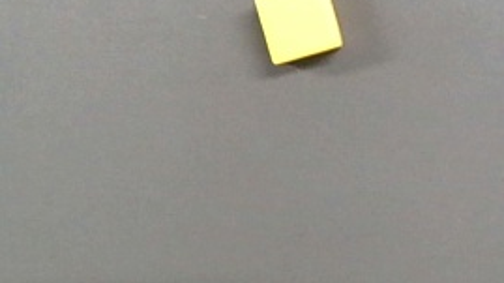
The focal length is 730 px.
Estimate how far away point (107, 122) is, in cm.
56.6
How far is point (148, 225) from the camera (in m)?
0.576
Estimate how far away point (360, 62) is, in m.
0.551
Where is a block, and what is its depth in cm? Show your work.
Position in the image: (298, 21)
Opposite edges: (261, 33), (336, 11)
Apparent span = √((336 − 261)² + (33 − 11)²) = 78 px
Physical span ≈ 5.4 cm
Distance = focal length × physical span ÷ apparent span = 730 × 5.4 ÷ 78 = 50.5 cm
